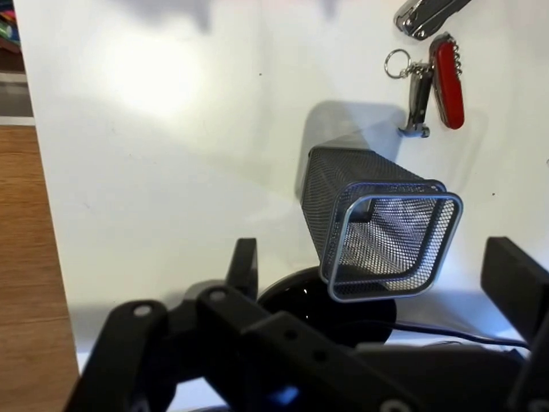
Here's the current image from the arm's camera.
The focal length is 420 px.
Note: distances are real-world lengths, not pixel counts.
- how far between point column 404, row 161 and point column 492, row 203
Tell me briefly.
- Straight line: 136mm.
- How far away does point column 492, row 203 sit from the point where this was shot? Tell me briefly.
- It's about 489mm away.
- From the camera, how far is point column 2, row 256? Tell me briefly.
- 1227mm from the camera.
